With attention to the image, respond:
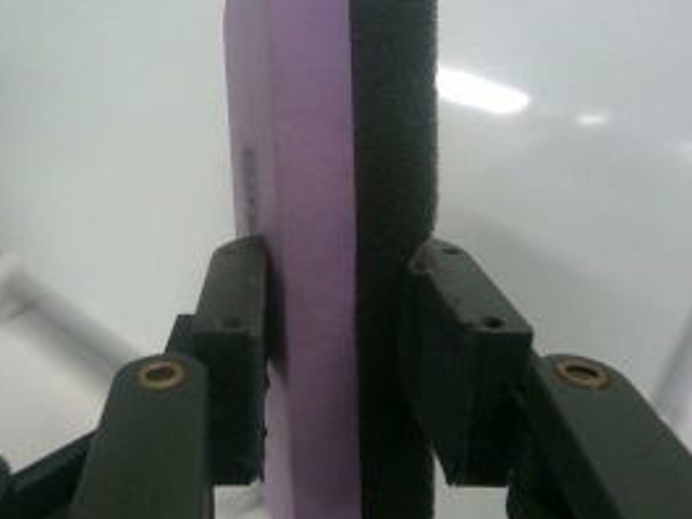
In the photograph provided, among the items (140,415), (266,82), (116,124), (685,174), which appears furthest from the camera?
(116,124)

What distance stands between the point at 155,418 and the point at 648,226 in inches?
6.49

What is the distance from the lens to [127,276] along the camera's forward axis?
25.0 cm

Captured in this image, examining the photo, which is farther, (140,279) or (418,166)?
(140,279)

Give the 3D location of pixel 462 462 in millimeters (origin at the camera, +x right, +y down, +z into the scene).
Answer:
(15, 27, 79)

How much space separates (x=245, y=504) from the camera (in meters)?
0.23

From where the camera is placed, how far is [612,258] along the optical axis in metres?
0.18

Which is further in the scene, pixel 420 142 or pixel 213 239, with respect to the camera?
pixel 213 239

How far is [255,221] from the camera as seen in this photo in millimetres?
120

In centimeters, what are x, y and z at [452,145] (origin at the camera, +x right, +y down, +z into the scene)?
(3.6, -4.0, 20.2)

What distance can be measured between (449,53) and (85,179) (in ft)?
0.58

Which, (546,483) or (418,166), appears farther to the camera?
(418,166)

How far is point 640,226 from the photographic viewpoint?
181 mm

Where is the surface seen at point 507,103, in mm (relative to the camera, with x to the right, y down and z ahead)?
(53, -52, 196)

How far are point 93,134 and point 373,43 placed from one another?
0.22 metres

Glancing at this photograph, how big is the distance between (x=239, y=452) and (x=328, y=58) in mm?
61

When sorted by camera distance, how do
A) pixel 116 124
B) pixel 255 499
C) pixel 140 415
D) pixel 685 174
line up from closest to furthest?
pixel 140 415 → pixel 685 174 → pixel 255 499 → pixel 116 124

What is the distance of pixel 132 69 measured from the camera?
0.845ft

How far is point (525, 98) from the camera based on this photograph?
19.4 centimetres

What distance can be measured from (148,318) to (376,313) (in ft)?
0.57

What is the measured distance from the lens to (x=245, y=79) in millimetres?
110

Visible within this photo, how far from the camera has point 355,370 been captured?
100 mm

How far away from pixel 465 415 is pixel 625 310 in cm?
12.4
